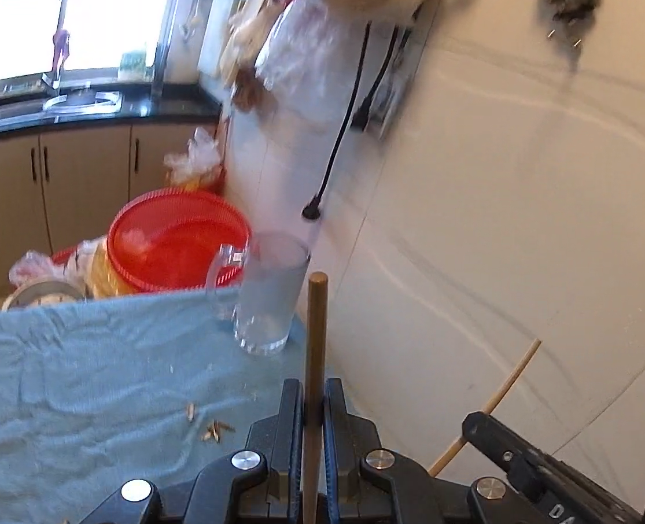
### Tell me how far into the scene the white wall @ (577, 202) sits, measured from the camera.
0.289 metres

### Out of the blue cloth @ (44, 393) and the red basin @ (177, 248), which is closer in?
The blue cloth

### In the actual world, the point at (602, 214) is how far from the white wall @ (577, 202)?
0.031 metres

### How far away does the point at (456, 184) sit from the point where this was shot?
0.424 metres

